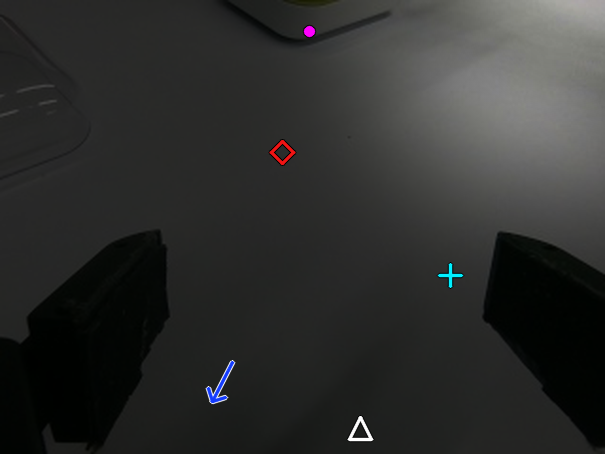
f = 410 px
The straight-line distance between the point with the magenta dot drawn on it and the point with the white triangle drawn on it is 240 millimeters.
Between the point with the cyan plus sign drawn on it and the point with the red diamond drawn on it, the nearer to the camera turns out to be the point with the cyan plus sign drawn on it.
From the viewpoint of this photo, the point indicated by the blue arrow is 134 millimeters away.
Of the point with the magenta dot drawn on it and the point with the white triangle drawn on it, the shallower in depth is the point with the white triangle drawn on it.
